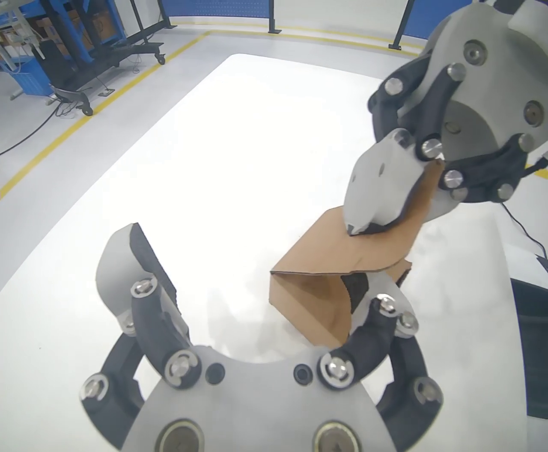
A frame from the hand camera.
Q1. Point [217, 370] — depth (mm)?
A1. 54 millimetres

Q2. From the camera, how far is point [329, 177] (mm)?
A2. 315 millimetres

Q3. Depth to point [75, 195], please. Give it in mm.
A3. 1140 millimetres

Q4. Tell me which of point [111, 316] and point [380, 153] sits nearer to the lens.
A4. Point [380, 153]

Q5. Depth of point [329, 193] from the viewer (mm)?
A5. 298 millimetres

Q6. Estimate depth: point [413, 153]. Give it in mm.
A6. 87 millimetres

